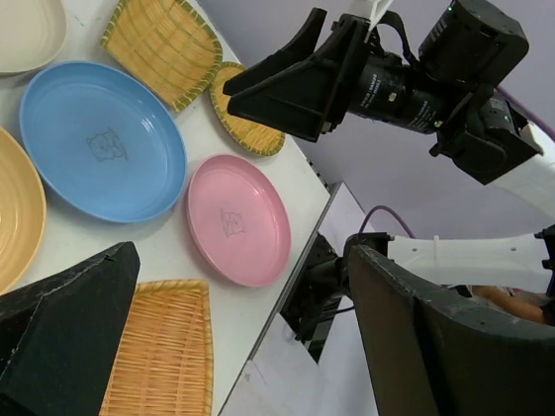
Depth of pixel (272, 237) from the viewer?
Around 625 millimeters.
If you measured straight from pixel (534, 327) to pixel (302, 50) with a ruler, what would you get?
It comes to 345 millimeters.
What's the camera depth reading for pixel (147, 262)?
Around 438 millimeters.
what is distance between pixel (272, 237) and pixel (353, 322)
Estimated: 252 millimeters.
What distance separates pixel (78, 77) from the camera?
Roughly 434 millimeters.
